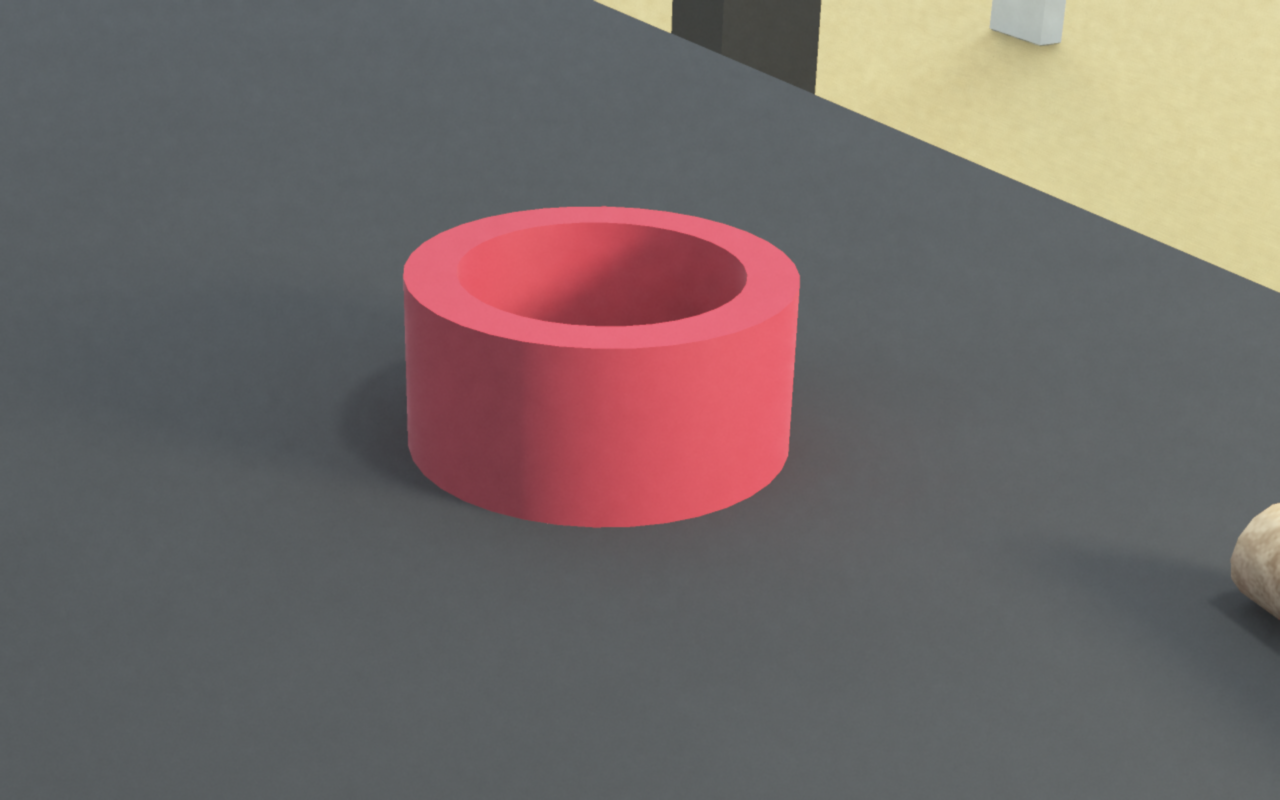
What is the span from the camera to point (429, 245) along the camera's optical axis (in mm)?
497

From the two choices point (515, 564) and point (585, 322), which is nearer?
point (515, 564)

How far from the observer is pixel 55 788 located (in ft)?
1.168

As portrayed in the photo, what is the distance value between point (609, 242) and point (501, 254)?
32 mm

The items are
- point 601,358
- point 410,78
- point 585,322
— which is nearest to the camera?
point 601,358

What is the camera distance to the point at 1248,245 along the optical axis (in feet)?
8.527

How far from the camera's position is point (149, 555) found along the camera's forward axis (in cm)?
43.8

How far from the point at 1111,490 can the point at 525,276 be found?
0.169 meters

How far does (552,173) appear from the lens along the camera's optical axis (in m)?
0.712

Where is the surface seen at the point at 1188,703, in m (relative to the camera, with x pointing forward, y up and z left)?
(0.393, -0.065, -0.117)

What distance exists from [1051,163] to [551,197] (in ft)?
7.748

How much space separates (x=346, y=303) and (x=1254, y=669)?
0.997 feet

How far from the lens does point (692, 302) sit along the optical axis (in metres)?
0.518

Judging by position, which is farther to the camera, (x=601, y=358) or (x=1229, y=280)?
(x=1229, y=280)

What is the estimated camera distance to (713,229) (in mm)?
515

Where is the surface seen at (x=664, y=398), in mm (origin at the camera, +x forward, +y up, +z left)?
(445, 0, -6)

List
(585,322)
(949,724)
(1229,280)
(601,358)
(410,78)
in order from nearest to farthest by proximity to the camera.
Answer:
1. (949,724)
2. (601,358)
3. (585,322)
4. (1229,280)
5. (410,78)

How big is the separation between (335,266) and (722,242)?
0.165 metres

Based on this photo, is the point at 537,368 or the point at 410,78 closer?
the point at 537,368

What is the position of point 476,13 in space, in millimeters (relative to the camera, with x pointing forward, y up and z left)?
(950, 199, 84)

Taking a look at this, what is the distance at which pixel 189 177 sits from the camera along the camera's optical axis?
69.6 cm

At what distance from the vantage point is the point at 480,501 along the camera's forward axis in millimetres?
464

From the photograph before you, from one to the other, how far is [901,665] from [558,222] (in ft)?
0.575
